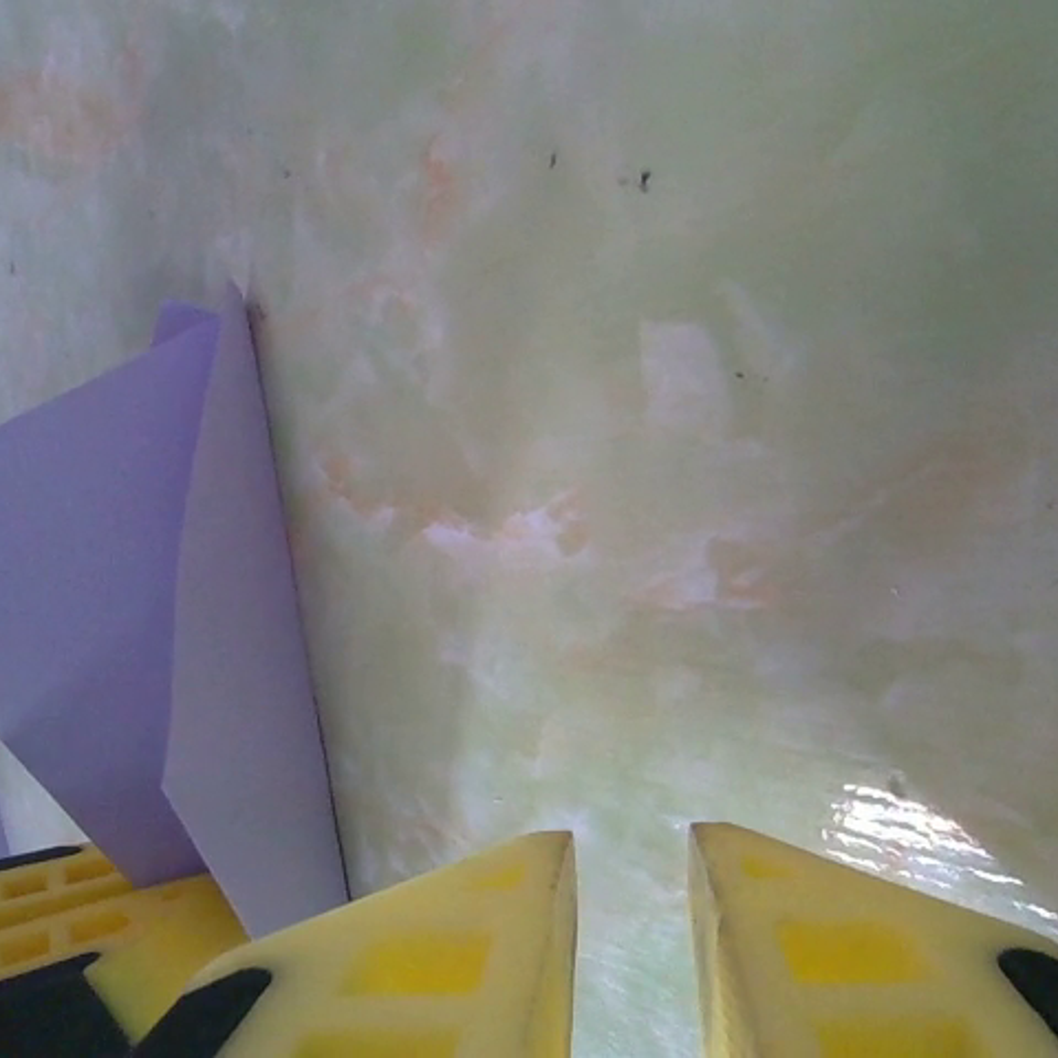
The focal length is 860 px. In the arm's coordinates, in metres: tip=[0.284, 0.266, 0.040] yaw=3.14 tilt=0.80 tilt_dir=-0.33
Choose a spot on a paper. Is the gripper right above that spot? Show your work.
Paper: pixel (195, 761)
Where the gripper would land: (774, 776)
Gap right in the image ≈ -0.111 m
Gap up in the image ≈ -0.021 m
Image right, in the arm's axes = (cos(yaw), sin(yaw)) = (cos(3.14), sin(3.14)) = (-1.000, 0.002)
Image up, in the arm's axes = (-sin(yaw), cos(yaw)) = (-0.002, -1.000)
Move = gap right × image right + gap up × image up = -0.111 × (-1.000, 0.002) + (-0.021) × (-0.002, -1.000) = (0.111, 0.021) m
Goal = tip + move = (0.284, 0.266) + (0.111, 0.021) = (0.395, 0.287) m
Distance to move = √(0.111² + 0.021²) = 0.113 m
Lined up (within 0.02 m)? 0.113 ≥ 0.02, so no
